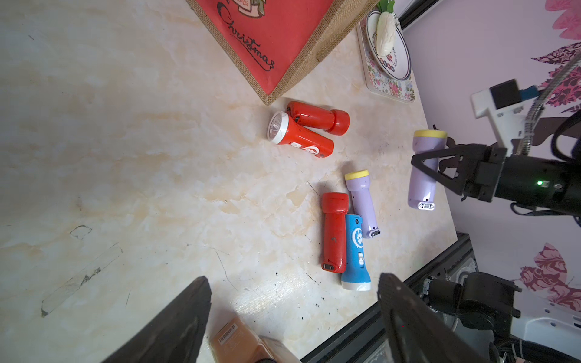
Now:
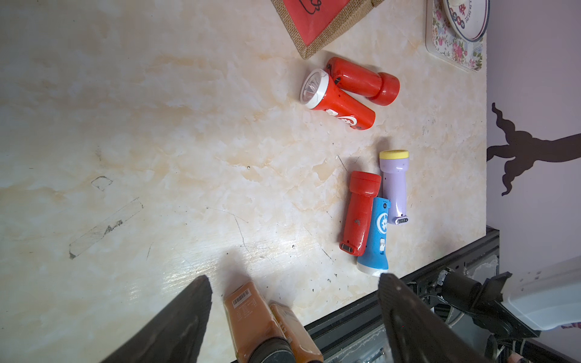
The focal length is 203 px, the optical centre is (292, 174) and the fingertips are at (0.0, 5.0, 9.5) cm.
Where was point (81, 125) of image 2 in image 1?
[63, 180]
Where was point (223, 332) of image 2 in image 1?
out of view
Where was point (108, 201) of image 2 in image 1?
[86, 250]
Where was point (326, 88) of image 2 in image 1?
[287, 125]
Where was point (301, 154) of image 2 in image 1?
[274, 184]
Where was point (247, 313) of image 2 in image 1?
[234, 345]
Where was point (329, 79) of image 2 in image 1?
[289, 118]
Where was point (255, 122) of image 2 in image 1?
[229, 160]
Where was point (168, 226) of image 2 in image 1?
[148, 268]
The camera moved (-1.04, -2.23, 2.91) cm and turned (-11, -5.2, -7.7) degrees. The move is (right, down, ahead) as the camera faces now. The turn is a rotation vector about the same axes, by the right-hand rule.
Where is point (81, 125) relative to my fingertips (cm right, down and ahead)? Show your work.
Same point in image 1: (63, 180)
Lens distortion: small
Without the rotation = (63, 180) rotated by (11, 5.2, 7.7) degrees = (100, 114)
Shift in x = 100 - 81 = 19 px
Pixels from centre = 100 - 292 = -192 px
Depth = (focal length * move right - pixels from centre * move ahead) / shift = (203 * (-1.04) - (-192) * 2.91) / 19 = (-211.12 - (-558.72)) / 19 = 347.6 / 19 = 18.3 cm
Right of the camera ~ -19.2 cm
Down from the camera ~ -4.1 cm
From the fingertips = (right, down, depth) - fingertips = (-19.2, -4.1, 18.3) - (0.0, 5.0, 9.5) = (-19.2, -9.1, 8.8) cm
Between the fingers? no
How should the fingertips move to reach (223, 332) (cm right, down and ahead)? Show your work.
Same point in image 1: out of view, so can't triangulate
Estimated depth ~ 25.1 cm
Right of the camera ~ -8.7 cm
Down from the camera ~ 18.4 cm
From the fingertips = (right, down, depth) - fingertips = (-8.7, 18.4, 25.1) - (0.0, 5.0, 9.5) = (-8.7, 13.4, 15.6) cm
Between the fingers? no
